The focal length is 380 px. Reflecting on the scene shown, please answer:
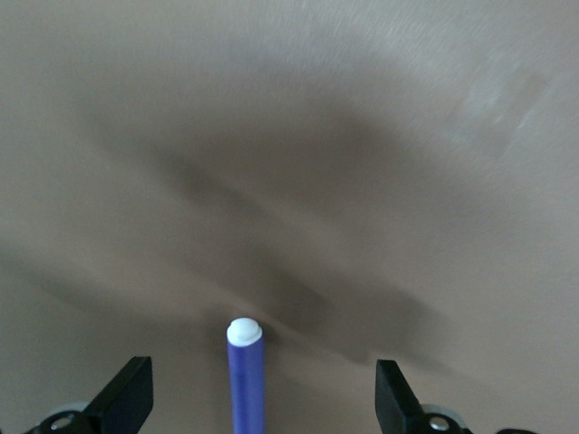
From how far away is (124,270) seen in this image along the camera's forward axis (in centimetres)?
16.4

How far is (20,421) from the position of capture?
20.5 centimetres

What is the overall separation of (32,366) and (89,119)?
0.14m

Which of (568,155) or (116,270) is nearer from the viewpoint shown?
(568,155)

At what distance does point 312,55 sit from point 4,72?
0.373 ft

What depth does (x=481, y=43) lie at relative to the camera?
0.12 metres

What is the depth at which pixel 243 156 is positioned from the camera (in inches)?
5.59

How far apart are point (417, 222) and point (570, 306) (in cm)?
7.3

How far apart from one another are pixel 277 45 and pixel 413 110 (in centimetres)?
5.1

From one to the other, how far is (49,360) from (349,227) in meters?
0.16

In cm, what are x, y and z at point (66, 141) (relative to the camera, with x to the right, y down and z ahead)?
(-8.7, -2.9, 14.7)

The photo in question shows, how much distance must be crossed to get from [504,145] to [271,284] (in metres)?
0.10

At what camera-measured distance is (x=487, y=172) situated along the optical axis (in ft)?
0.44

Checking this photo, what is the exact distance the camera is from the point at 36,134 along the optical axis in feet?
0.48

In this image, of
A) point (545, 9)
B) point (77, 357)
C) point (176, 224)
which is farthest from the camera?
point (77, 357)

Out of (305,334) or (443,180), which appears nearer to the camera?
(443,180)

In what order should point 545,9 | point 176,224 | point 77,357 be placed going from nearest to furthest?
point 545,9 → point 176,224 → point 77,357

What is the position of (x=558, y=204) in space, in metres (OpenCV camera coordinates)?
(0.098, -0.005, 0.136)

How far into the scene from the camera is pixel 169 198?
5.92 inches

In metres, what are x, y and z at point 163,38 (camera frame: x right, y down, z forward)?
(-0.043, -0.061, 0.130)

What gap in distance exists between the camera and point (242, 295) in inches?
6.42

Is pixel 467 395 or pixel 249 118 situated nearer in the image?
pixel 249 118

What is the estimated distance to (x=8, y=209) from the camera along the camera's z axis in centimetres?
16.0
